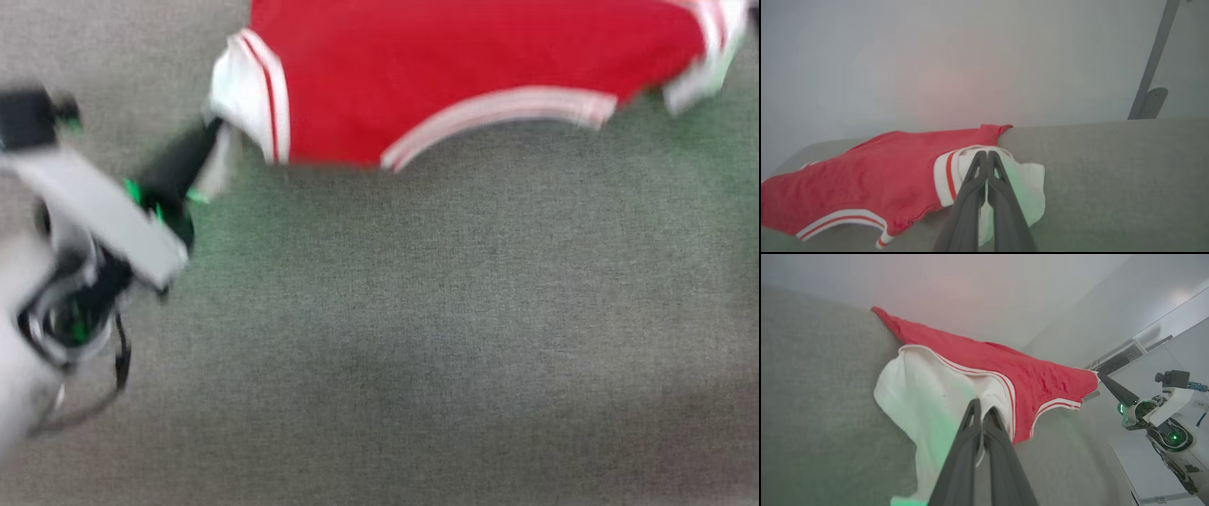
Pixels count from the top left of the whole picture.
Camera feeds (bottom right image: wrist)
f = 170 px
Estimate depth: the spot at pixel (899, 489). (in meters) 0.141
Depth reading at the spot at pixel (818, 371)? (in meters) 0.159
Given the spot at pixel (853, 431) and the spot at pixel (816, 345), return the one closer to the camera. spot at pixel (853, 431)
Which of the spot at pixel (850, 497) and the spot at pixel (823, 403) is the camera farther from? spot at pixel (823, 403)
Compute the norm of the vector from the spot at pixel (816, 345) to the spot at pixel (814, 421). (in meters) 0.088
